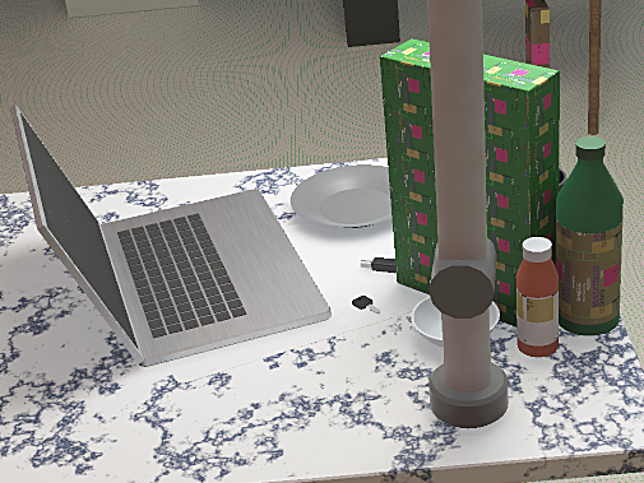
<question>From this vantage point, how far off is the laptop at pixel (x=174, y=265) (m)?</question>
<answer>1.51</answer>
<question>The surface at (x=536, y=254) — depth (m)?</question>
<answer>1.24</answer>
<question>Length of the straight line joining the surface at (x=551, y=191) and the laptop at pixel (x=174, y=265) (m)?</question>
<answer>0.49</answer>
